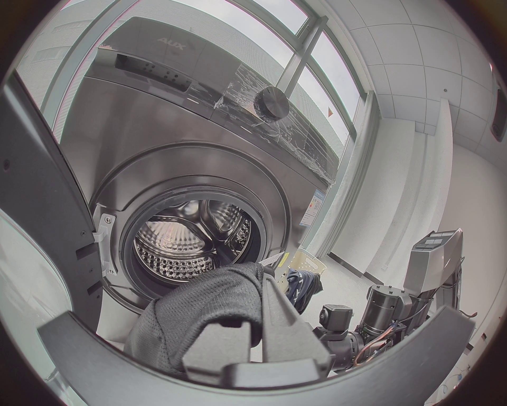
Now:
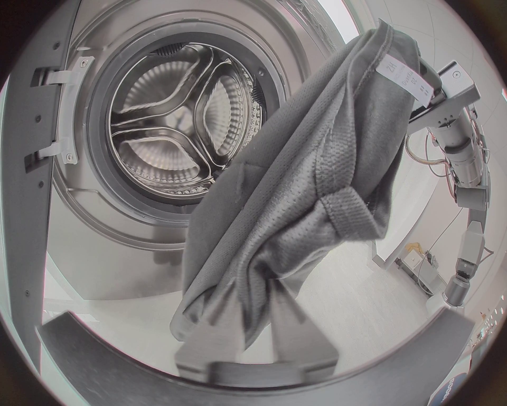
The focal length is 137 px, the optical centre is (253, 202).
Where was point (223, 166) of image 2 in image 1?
[225, 242]
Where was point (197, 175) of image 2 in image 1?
[202, 248]
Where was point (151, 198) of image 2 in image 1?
[166, 286]
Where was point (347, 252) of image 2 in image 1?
[351, 305]
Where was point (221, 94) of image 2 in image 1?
hidden
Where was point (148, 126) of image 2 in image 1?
[161, 213]
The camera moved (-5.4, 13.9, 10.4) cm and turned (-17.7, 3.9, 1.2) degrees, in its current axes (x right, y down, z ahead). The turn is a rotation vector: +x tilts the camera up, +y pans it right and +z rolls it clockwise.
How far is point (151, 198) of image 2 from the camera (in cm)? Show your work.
In image 1: (166, 286)
Lens distortion: too large to triangulate
Depth ~ 22.2 cm
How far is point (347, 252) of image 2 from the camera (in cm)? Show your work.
In image 1: (351, 305)
Lens distortion: too large to triangulate
Depth ~ 115.5 cm
